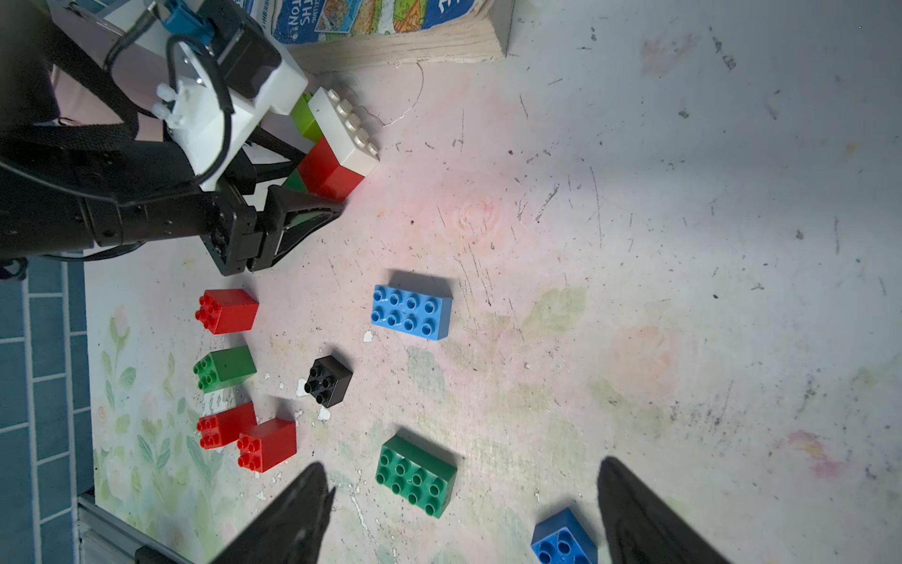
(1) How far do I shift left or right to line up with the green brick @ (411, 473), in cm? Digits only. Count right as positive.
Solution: -3.7
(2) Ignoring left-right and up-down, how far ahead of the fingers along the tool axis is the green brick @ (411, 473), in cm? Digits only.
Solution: 10.8
